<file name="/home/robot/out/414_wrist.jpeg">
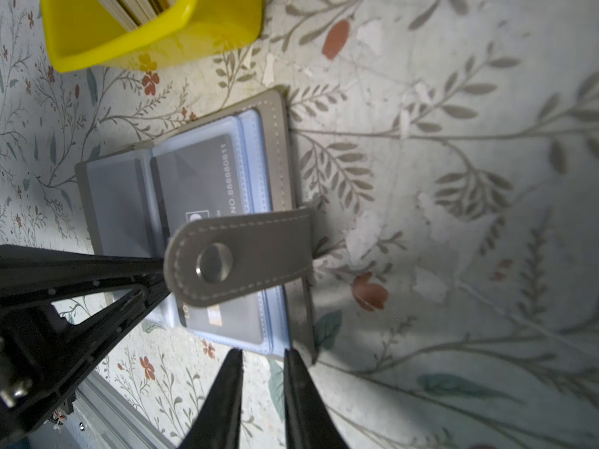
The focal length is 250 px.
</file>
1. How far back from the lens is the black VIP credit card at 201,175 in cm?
10.6
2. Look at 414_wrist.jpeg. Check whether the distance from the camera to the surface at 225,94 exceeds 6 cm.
Yes
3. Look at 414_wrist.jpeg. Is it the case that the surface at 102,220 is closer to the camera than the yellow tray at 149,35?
No
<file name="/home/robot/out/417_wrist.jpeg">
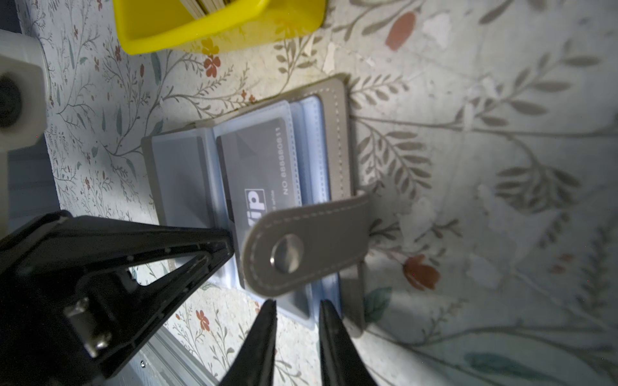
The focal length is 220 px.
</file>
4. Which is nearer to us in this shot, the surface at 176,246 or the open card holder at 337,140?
open card holder at 337,140
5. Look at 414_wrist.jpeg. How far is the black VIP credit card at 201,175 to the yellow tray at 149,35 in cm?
5.0
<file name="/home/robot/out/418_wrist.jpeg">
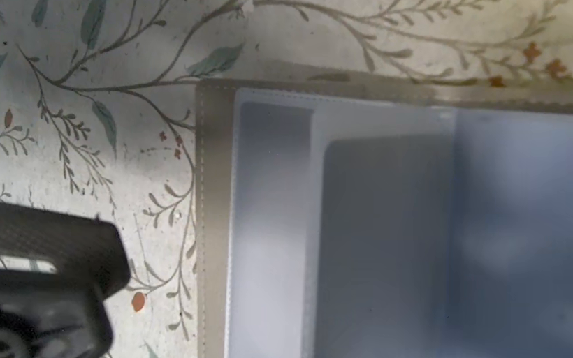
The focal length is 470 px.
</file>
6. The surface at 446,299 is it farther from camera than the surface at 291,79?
No
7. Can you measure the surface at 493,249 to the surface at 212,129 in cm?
10.2
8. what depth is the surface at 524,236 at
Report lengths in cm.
10.5
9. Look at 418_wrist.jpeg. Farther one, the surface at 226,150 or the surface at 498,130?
surface at 226,150
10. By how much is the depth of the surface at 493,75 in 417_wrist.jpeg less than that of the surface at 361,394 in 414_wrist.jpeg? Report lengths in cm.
4.1
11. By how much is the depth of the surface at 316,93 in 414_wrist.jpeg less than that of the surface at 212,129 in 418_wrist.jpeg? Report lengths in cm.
8.1
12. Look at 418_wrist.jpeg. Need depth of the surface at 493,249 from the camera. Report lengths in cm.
10.9
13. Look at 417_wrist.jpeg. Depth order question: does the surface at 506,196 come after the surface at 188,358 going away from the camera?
No
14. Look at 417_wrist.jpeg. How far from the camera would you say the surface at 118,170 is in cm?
23.9
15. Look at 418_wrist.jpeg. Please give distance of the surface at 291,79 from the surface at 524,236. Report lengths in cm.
8.2
